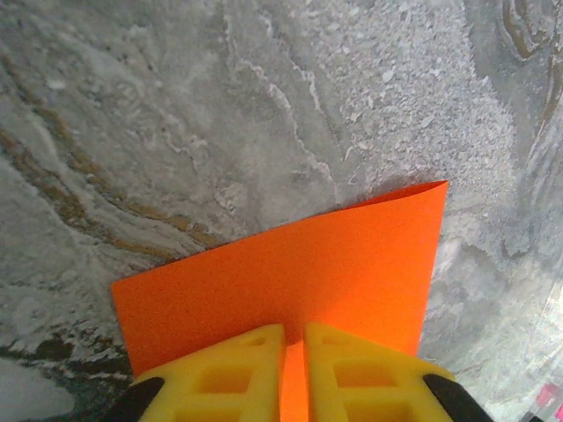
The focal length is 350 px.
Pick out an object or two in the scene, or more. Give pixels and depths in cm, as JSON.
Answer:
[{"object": "orange paper", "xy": [290, 273], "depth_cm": 8.5}]

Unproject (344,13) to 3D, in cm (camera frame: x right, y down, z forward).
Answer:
(1.2, -4.1, 7.1)

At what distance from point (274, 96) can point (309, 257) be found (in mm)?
40

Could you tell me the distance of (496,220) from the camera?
15.2 centimetres

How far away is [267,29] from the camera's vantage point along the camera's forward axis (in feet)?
0.205

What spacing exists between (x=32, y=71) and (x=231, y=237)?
4.3 centimetres

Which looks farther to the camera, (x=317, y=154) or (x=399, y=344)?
(x=399, y=344)

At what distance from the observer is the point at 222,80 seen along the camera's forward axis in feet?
0.200

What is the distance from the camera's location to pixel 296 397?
10.3 centimetres

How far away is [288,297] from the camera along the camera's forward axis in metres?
0.087

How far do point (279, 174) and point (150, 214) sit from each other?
28 mm

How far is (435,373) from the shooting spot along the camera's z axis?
6.3 cm

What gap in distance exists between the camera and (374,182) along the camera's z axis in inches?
3.71

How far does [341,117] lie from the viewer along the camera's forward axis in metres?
0.080

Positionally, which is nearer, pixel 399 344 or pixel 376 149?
pixel 376 149

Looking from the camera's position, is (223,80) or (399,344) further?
(399,344)

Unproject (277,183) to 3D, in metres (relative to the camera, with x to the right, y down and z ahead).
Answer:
(-0.002, -0.006, 0.075)

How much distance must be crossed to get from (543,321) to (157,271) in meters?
0.318
